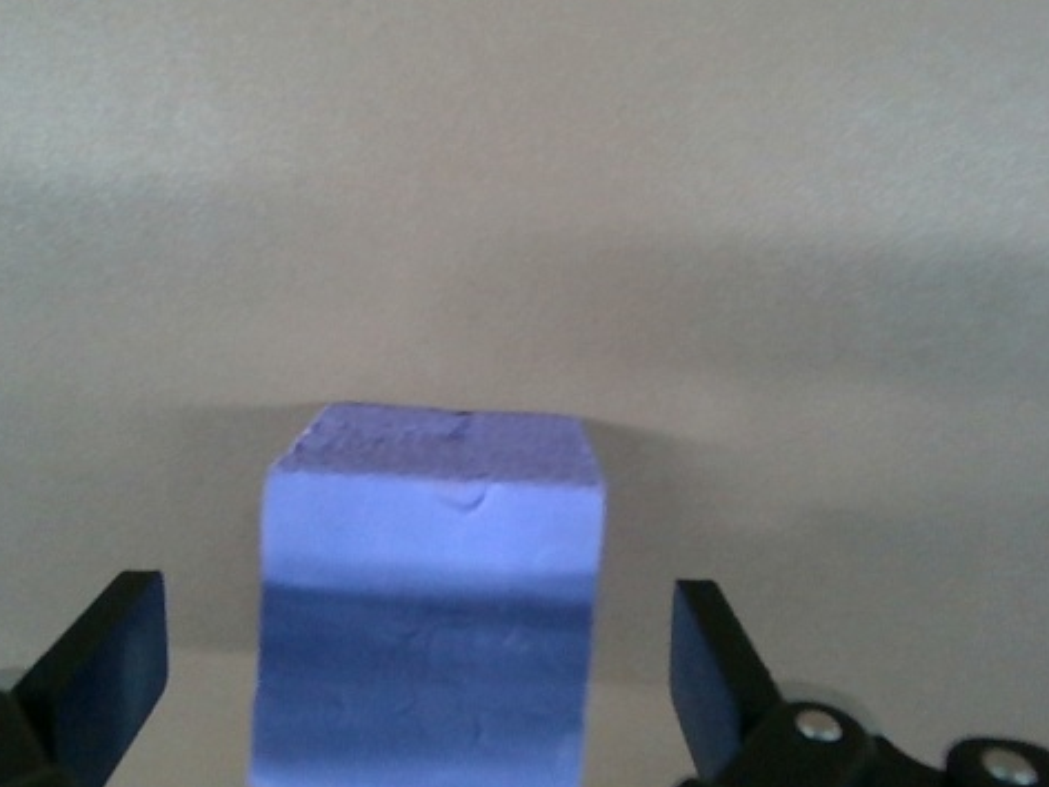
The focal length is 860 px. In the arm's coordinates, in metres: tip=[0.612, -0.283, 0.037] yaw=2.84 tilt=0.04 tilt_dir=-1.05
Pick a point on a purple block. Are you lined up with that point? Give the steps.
Purple block: at (430, 612)
Spot straight below the gripper: (419, 622)
Error right in the picture: about 0.004 m
Error up in the picture: about 0.010 m
Picture right, in the arm's axes = (cos(yaw), sin(yaw)) = (cos(2.84), sin(2.84)) = (-0.955, 0.297)
Picture up, in the arm's axes = (-sin(yaw), cos(yaw)) = (-0.297, -0.955)
Move = error right * picture right + error up * picture up = 0.004 * (-0.955, 0.297) + 0.010 * (-0.297, -0.955) = (-0.007, -0.008) m
Goal = tip + move = (0.612, -0.283) + (-0.007, -0.008) = (0.605, -0.291) m
Distance to move = sqrt((-0.007)^2 + (-0.008)^2) = 0.011 m
Lined up (within 0.02 m)? 0.011 < 0.02, so yes
